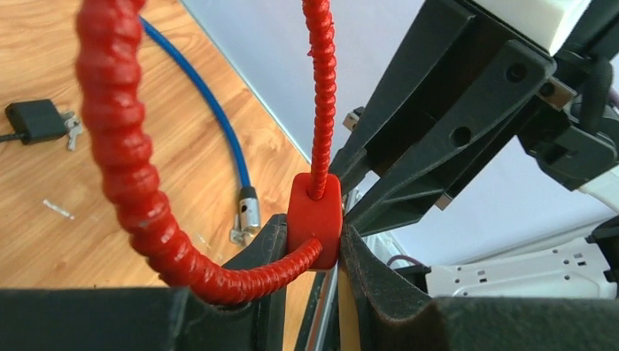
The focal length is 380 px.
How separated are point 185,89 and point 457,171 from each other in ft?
1.365

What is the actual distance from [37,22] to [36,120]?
0.419ft

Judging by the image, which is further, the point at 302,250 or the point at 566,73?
the point at 566,73

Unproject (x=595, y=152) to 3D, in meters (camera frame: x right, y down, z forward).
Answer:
(0.179, -0.015, 0.234)

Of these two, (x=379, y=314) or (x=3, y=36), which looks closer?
(x=379, y=314)

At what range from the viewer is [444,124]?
6.38 inches

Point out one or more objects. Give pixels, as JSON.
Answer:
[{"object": "cable", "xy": [124, 155]}]

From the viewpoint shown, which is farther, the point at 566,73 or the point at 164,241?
the point at 566,73

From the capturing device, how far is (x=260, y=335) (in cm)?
7.6

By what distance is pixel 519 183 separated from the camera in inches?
27.81

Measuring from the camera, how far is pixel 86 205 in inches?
13.29

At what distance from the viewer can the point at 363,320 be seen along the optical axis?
0.071 m

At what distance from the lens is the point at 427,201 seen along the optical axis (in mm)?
205

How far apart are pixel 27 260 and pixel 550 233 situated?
32.50 inches

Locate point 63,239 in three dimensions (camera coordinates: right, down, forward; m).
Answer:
(-0.200, 0.052, 0.310)

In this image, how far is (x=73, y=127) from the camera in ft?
1.161

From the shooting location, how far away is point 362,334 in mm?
72

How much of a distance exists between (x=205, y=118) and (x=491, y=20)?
16.35 inches
